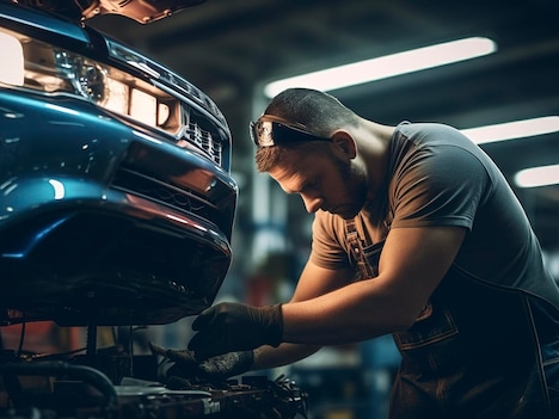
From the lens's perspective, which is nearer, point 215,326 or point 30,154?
point 30,154

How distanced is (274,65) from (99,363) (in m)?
6.17

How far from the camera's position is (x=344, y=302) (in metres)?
1.89

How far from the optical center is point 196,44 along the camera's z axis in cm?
725

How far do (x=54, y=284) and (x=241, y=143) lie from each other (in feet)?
31.4

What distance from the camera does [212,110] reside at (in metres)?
2.14

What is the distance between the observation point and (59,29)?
1.64m

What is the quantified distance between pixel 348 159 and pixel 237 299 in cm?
725

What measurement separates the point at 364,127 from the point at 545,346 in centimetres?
82

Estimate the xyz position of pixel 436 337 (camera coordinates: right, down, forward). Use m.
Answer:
(0.45, 0.36, 2.10)

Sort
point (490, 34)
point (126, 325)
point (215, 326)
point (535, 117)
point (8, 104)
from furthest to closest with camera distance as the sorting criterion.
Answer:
point (535, 117), point (490, 34), point (126, 325), point (215, 326), point (8, 104)

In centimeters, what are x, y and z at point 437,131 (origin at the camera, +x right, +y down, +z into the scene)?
(46, -22, 213)

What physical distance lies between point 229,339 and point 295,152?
0.61 metres

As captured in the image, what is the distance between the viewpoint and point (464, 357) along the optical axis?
6.79ft

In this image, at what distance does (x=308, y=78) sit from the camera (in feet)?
22.7

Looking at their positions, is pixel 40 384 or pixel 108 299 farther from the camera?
pixel 40 384

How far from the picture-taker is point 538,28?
6641 millimetres

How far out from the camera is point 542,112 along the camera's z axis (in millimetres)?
8519

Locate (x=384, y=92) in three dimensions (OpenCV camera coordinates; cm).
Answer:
(118, -133, 835)

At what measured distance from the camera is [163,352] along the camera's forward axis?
213cm

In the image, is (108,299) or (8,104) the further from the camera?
(108,299)

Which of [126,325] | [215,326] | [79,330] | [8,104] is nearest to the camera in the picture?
[8,104]

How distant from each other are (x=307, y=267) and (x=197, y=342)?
2.49 feet
